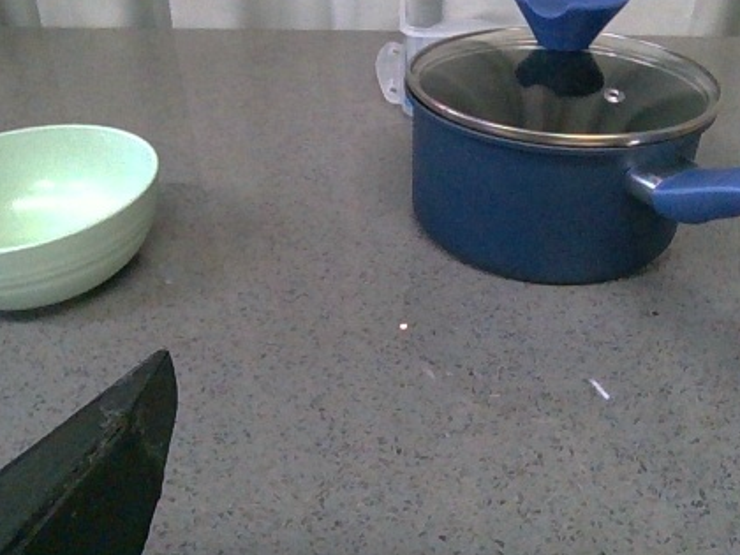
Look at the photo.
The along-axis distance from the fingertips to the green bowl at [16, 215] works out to 27.4 centimetres.
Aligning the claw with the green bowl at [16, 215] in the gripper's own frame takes 22.9 centimetres left and 13.5 centimetres down.
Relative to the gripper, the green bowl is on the left.
